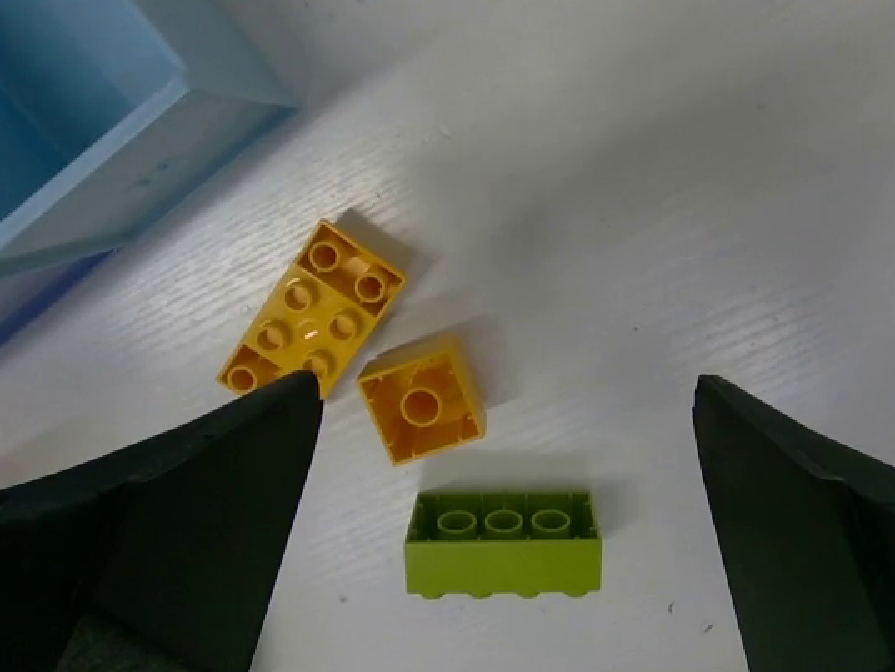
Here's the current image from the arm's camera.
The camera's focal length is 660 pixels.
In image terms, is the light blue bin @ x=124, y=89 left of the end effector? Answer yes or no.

yes

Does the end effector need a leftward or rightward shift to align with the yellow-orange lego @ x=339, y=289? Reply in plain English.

To reach the yellow-orange lego @ x=339, y=289, the hand has to go left.

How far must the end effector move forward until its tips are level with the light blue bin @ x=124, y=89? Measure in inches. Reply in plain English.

Along where the gripper points, the separation between its tips and the light blue bin @ x=124, y=89 is 3.8 in.

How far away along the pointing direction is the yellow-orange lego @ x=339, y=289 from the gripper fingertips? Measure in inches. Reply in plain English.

For the fingertips to be even with the yellow-orange lego @ x=339, y=289, the arm must advance 2.0 in.

